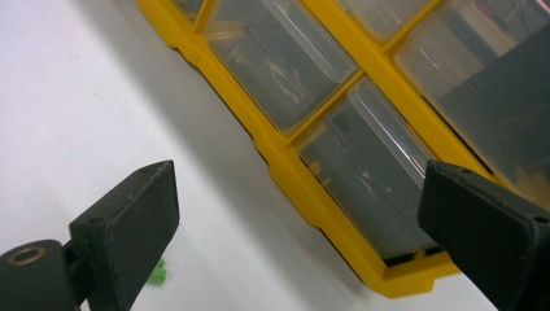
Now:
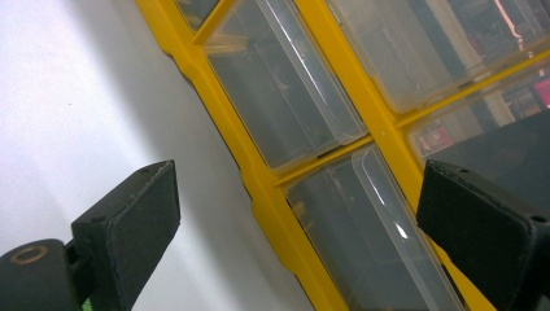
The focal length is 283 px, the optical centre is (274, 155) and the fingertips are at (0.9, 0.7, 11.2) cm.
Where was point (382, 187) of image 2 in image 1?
[382, 116]
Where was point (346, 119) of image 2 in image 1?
[335, 58]
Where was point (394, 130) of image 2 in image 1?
[381, 56]
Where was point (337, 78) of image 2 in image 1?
[321, 24]
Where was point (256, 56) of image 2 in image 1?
[253, 40]
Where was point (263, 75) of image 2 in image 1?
[264, 56]
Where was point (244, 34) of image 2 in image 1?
[238, 20]
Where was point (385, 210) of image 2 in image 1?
[394, 143]
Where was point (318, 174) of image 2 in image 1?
[323, 124]
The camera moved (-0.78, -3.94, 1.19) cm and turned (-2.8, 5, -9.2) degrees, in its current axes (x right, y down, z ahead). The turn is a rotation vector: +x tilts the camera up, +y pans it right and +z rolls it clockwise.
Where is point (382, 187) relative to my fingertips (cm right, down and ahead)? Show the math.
In image 1: (382, 116)
Lens distortion: small
Without the rotation = (382, 116) rotated by (2.8, -5, 9.2) degrees = (361, 119)
Parallax in y = 119 - 187 = -68 px
Pixels from centre = 119 - 155 = -36 px
Depth = (focal length * move down - pixels from centre * move ahead) / parallax = (283 * (-3.94) - (-36) * 1.19) / (-68) = (-1115.02 - (-42.84)) / (-68) = -1072.18 / (-68) = 15.8 cm
Right of the camera = (x - centre x) * depth / focal length = (382 - 274) * 15.8 / 283 = 6.0 cm
Down from the camera = (y - centre y) * depth / focal length = (187 - 155) * 15.8 / 283 = 1.8 cm
Offset = (right, down, depth) - fingertips = (6.0, 1.8, 15.8) - (0.9, 0.7, 11.2) = (5.1, 1.1, 4.6) cm
Is that point where the fingertips would close? no
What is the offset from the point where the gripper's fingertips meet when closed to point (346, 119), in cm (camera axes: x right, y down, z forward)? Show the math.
In image 1: (335, 58)
Lens distortion: small
Without the rotation = (335, 58) rotated by (2.8, -5, 9.2) degrees = (326, 53)
Parallax in y = 53 - 119 = -66 px
Pixels from centre = 53 - 155 = -102 px
Depth = (focal length * move down - pixels from centre * move ahead) / parallax = (283 * (-3.94) - (-102) * 1.19) / (-66) = (-1115.02 - (-121.38)) / (-66) = -993.64 / (-66) = 15.1 cm
Right of the camera = (x - centre x) * depth / focal length = (346 - 274) * 15.1 / 283 = 3.8 cm
Down from the camera = (y - centre y) * depth / focal length = (119 - 155) * 15.1 / 283 = -1.9 cm
Offset = (right, down, depth) - fingertips = (3.8, -1.9, 15.1) - (0.9, 0.7, 11.2) = (2.9, -2.6, 3.9) cm
Is that point where the fingertips would close? no
